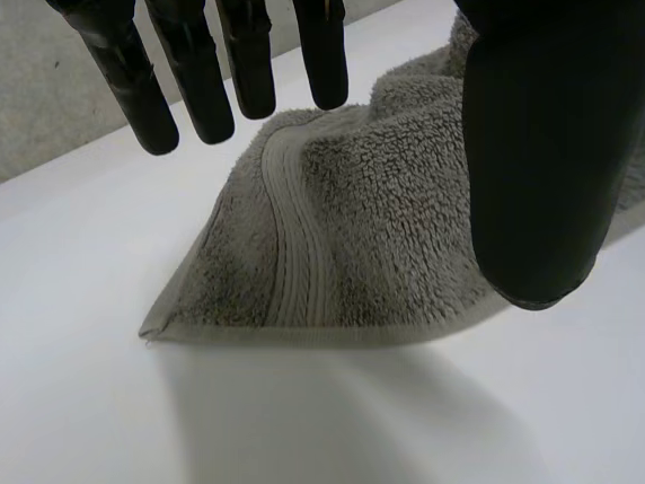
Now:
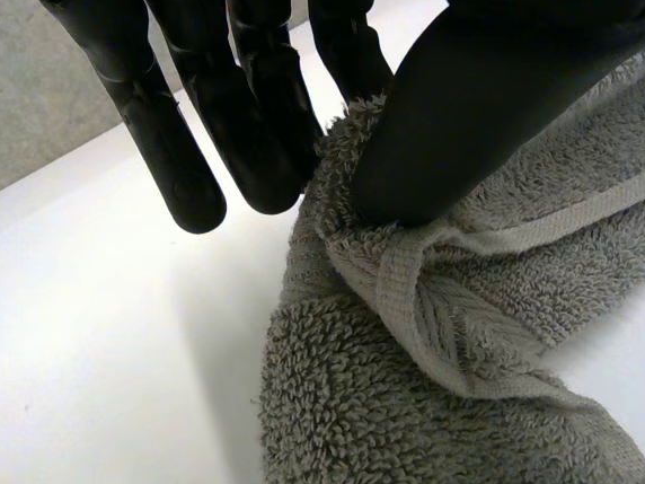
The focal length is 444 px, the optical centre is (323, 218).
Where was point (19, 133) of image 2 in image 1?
out of view
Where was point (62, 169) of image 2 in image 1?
[15, 190]
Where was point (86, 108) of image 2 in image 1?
[47, 128]
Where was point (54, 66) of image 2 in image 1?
[16, 83]
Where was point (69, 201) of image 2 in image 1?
[15, 224]
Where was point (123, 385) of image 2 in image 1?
[35, 437]
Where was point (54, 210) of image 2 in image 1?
out of view
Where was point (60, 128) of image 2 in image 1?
[18, 146]
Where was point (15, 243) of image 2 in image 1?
out of view
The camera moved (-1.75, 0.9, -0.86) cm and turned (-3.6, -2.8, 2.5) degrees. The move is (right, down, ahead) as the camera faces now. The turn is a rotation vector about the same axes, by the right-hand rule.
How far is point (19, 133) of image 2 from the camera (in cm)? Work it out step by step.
Match in image 1: out of view, so can't triangulate
Depth ~ 54.7 cm
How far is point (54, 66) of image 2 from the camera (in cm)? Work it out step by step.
Match in image 1: (16, 83)
Lens distortion: small
Corrected for the turn = (16, 83) rotated by (3.6, 2.8, -2.5) degrees = (35, 70)
Shift in x = 35 - 54 = -19 px
Pixels from centre = 35 - 323 = -288 px
Depth = (focal length * move right - pixels from centre * move ahead) / shift = (444 * (-1.75) - (-288) * (-0.86)) / (-19) = (-777 - 247.68) / (-19) = -1024.68 / (-19) = 53.9 cm
